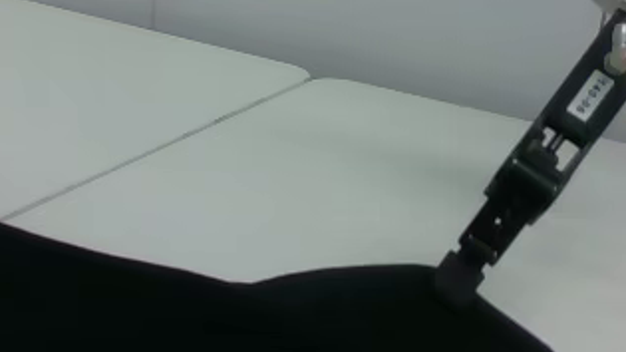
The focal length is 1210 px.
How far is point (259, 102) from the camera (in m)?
0.869
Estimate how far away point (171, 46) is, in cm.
98.1
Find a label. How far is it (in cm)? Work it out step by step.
Location: (599, 84)
Edges: (576, 115), (606, 75)
Span in pixels = √((606 − 576)² + (115 − 75)²) = 50 px
Actual span ≈ 2.0 cm
Depth = focal length × actual span ÷ span in pixels = 1210 × 2.0 ÷ 50 = 48.4 cm
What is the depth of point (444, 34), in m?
0.933
